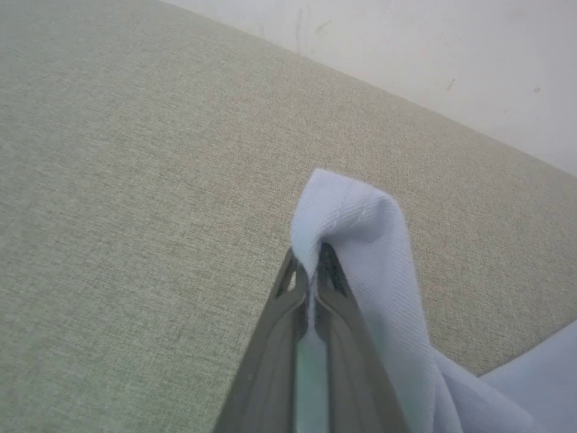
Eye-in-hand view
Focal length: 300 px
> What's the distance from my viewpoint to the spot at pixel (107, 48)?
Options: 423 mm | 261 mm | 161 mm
261 mm
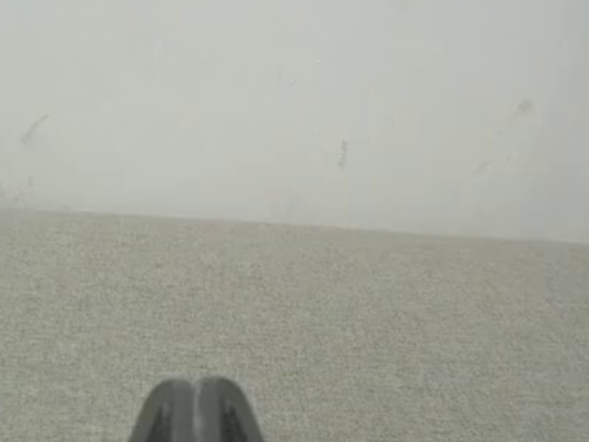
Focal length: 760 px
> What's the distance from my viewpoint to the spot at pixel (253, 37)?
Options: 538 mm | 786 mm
538 mm
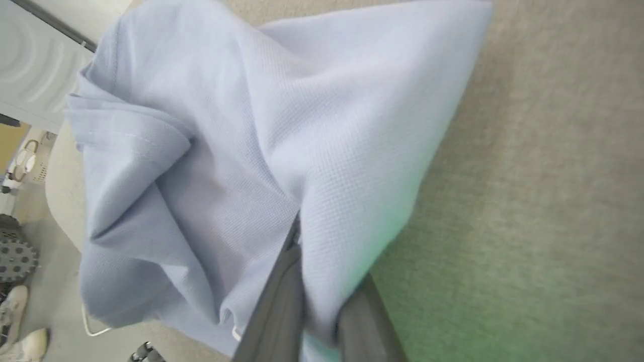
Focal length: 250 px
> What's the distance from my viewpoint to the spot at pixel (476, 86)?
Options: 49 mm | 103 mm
103 mm
